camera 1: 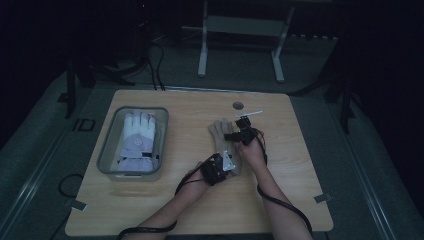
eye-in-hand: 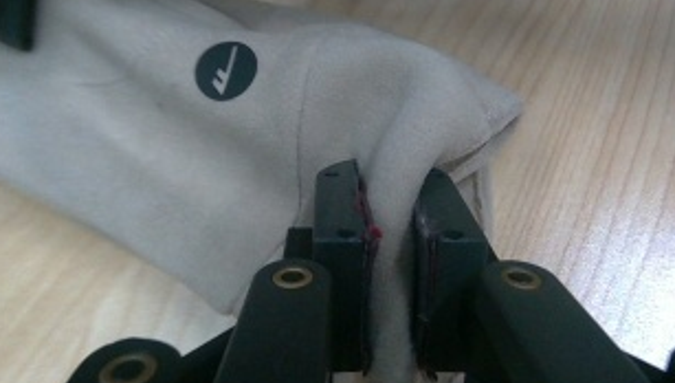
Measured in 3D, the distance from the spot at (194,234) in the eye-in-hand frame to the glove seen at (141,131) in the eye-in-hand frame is 3.7 cm.
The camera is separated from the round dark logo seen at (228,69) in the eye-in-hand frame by 13.0 cm.
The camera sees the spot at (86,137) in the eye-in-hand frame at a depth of 13.4 cm.
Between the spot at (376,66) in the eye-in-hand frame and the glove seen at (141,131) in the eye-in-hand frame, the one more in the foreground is the spot at (376,66) in the eye-in-hand frame.
